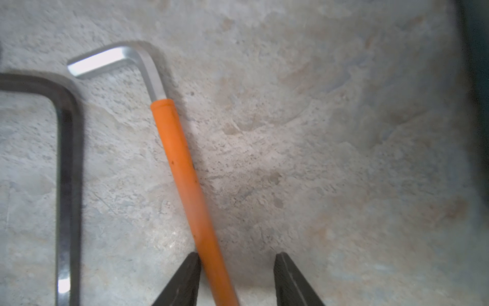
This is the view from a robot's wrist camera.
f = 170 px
- For alignment with the long black hex key, how should the TCP move across and up or down in its own frame?
[a] right by 91 mm; up by 19 mm
[b] left by 91 mm; up by 19 mm
- [b]
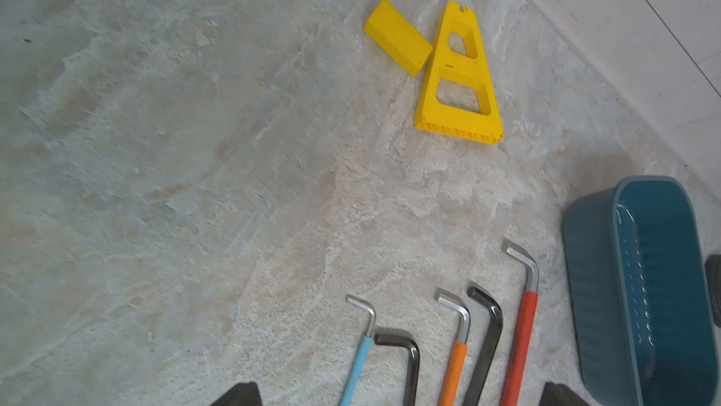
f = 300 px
- For alignment with the yellow block at x=391, y=31, how should the TCP move across and up or down in its own frame?
[a] left by 9 mm; down by 107 mm
[b] left by 9 mm; up by 107 mm
- [b]
